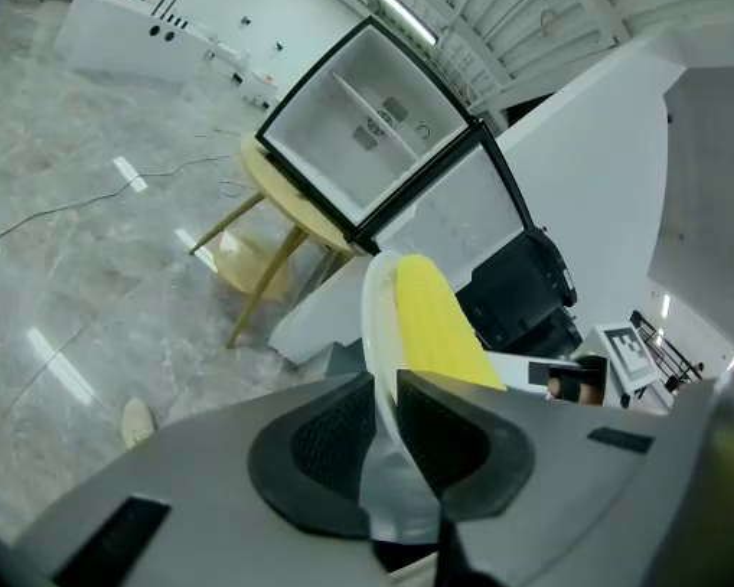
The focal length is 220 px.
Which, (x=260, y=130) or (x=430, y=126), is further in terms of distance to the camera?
(x=430, y=126)

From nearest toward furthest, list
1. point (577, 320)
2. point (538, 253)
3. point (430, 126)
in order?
point (430, 126), point (538, 253), point (577, 320)

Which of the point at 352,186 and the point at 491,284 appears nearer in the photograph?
the point at 352,186

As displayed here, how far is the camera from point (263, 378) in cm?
93.8

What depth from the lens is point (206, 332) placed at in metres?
0.839

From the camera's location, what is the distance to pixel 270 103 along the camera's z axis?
8.967 feet

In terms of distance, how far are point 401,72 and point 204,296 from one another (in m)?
1.181

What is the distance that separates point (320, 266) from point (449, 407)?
62.65 inches

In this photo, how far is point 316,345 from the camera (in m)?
1.019

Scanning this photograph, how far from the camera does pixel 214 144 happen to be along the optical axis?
58.12 inches

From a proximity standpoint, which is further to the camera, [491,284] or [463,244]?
[491,284]

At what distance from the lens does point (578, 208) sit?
0.618m

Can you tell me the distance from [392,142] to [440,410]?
2.647 ft

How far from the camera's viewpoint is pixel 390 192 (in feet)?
1.832

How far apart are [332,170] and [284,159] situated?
22.9 centimetres

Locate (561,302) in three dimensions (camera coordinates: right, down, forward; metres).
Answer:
(1.061, 0.076, 0.945)

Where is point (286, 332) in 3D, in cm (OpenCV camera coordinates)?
(-37.8, 18.7, 100.2)

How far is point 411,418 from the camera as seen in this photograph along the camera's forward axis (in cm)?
10.2

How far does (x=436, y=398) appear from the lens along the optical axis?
0.083m

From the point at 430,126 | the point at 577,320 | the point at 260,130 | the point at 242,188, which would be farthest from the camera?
the point at 242,188

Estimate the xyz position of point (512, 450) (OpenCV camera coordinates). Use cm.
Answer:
(3.7, 4.3, 4.5)

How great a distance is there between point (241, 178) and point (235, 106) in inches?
76.45

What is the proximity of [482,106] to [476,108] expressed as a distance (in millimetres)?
149
